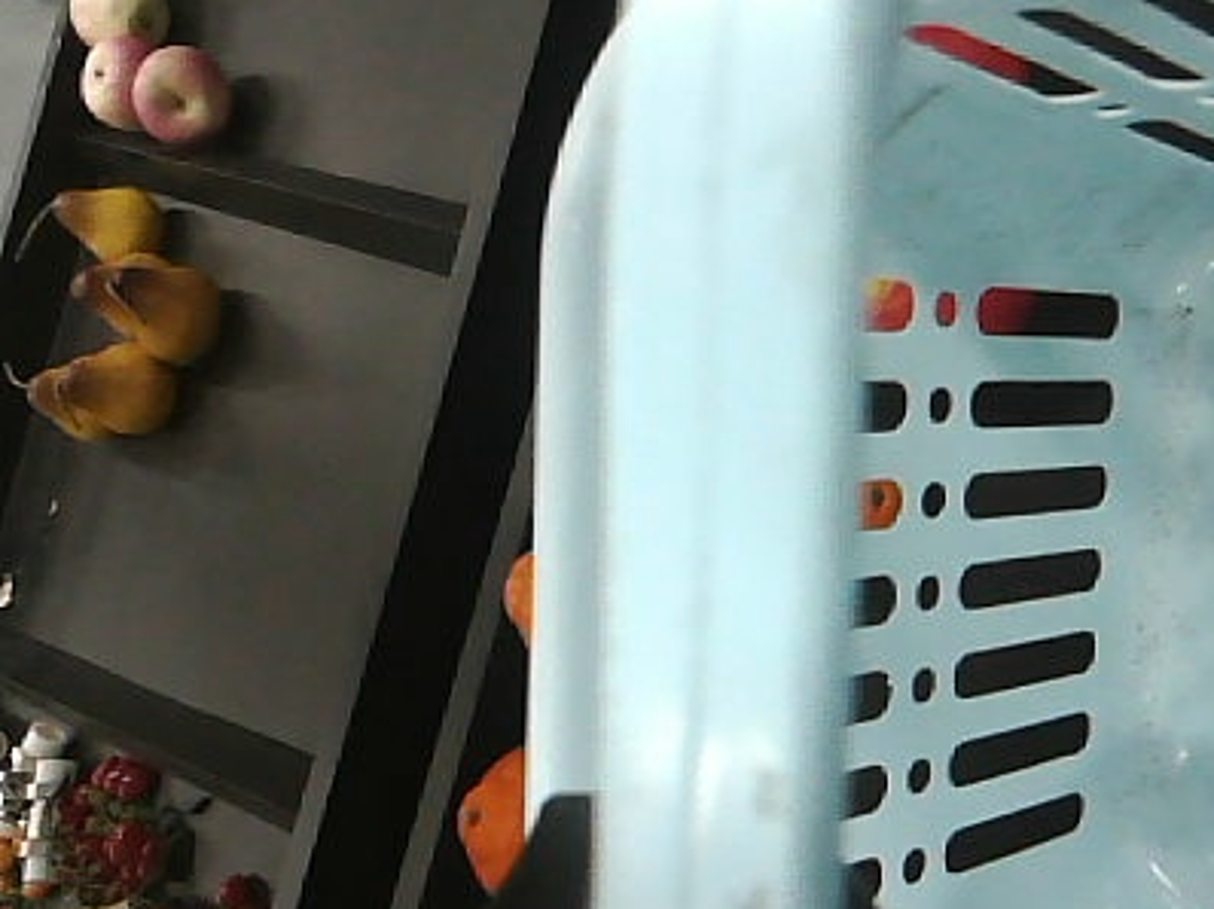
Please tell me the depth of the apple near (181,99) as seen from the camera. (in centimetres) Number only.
120.5
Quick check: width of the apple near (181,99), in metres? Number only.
0.075
